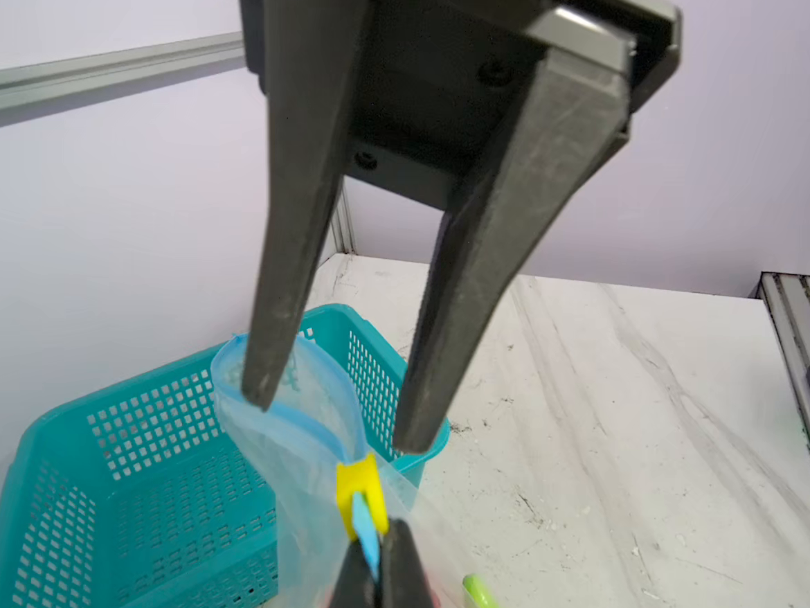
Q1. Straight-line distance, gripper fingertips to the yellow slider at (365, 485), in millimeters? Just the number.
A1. 13

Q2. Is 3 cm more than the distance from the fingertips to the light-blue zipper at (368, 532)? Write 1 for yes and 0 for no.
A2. 1

